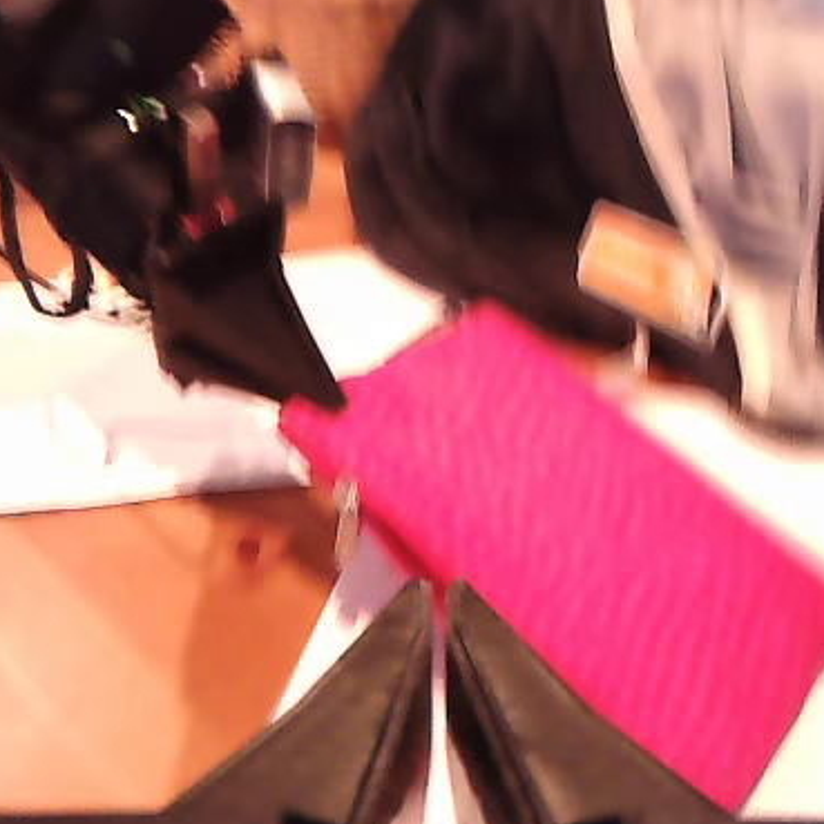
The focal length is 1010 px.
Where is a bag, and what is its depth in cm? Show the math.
Location: (586, 530)
Edges: (372, 373), (804, 700)
Span in pixels = sqrt((804 - 372)^2 + (700 - 373)^2) = 542 px
Actual span: about 20.2 cm
Depth = focal length * actual span / span in pixels = 1010 * 20.2 / 542 = 37.6 cm
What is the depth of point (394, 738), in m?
0.092
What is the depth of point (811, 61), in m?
0.528
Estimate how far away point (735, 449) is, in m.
0.482
